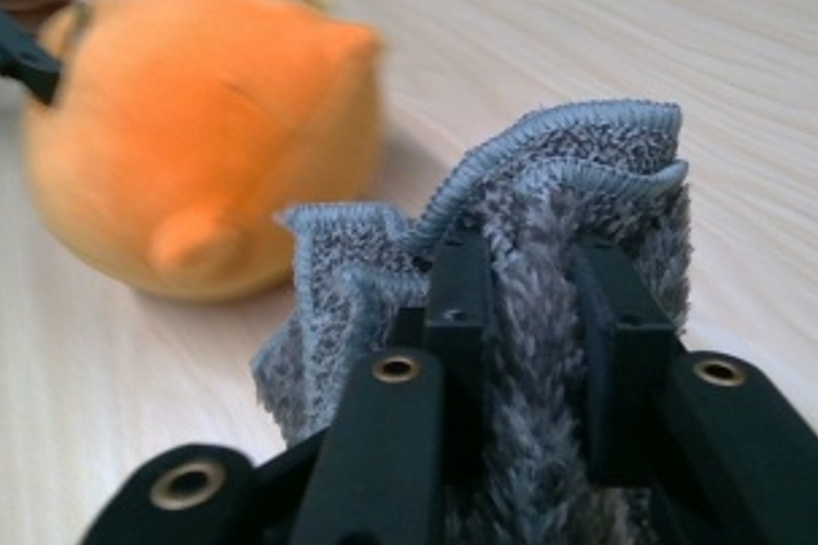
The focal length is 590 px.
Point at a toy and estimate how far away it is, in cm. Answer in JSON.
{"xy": [201, 122], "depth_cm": 18.3}
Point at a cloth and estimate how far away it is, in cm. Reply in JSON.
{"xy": [568, 152], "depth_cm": 9.9}
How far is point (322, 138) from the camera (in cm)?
19.9
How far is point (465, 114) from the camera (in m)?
0.30
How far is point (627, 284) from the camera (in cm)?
8.0
